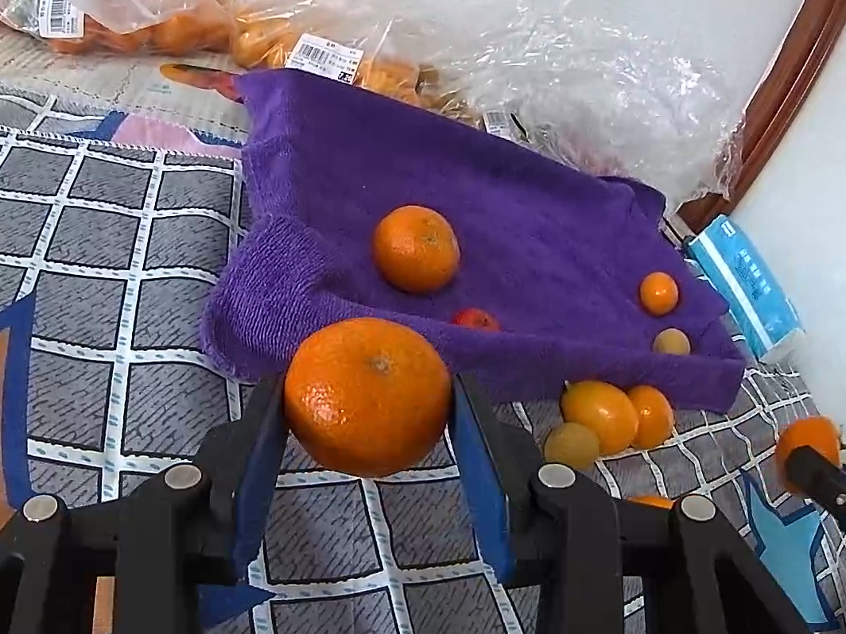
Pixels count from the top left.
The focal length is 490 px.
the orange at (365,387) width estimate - 4 cm
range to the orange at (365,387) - 10 cm
